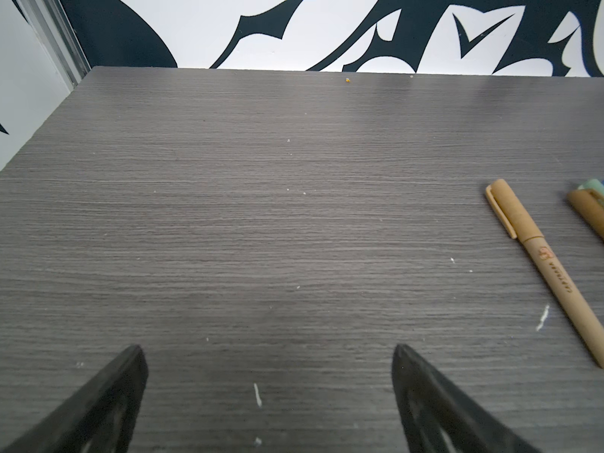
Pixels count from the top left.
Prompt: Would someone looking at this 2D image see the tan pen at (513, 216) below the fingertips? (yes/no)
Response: No.

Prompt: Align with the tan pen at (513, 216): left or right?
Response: Relative to my fingers, the tan pen at (513, 216) is on my right.

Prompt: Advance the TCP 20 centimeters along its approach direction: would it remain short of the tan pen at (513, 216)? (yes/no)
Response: no

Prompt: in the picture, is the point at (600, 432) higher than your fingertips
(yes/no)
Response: No.

